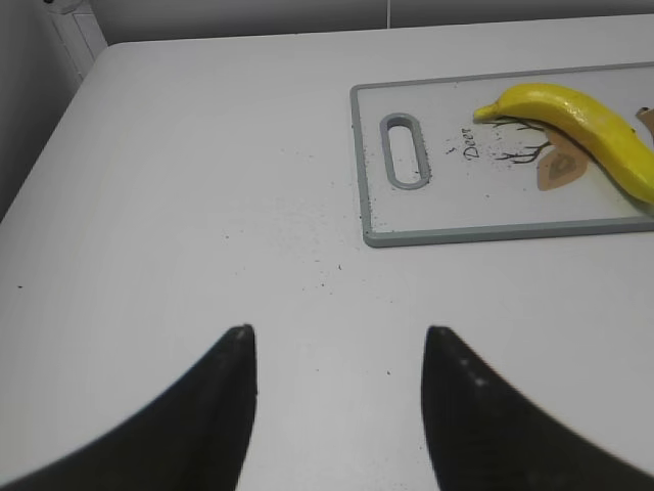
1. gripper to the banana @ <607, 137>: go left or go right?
Right.
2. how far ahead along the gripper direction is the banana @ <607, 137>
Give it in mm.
Approx. 344 millimeters.
